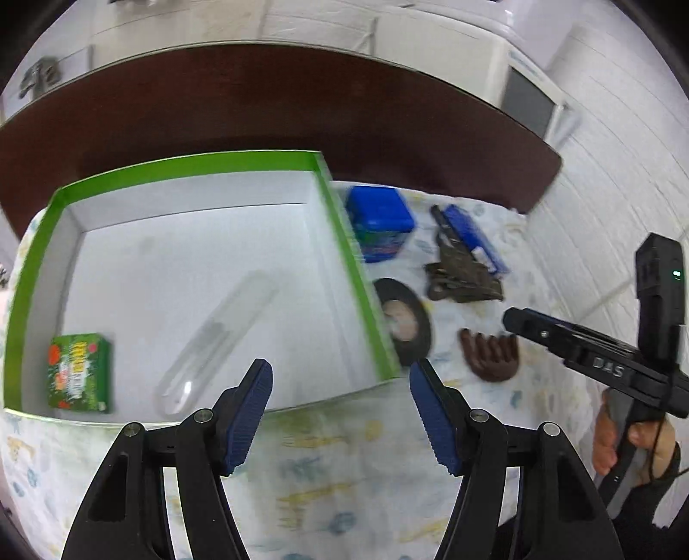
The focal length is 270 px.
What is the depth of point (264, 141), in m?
0.206
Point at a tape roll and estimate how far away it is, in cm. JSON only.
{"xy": [405, 321], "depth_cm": 21.9}
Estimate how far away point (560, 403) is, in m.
0.243
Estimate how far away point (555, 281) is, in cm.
40.2
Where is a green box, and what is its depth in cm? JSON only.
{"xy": [340, 241], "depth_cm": 19.3}
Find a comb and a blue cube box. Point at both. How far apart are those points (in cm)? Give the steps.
Comb: at (491, 358), depth ≈ 23.3 cm
Blue cube box: at (379, 222), depth ≈ 21.4 cm
Offset in the image plane ≈ 17.2 cm
Depth offset = 23.3 - 21.4 = 1.9 cm
Distance = √(offset in the image plane² + depth offset²) = √(17.2² + 1.9²) = 17.3 cm
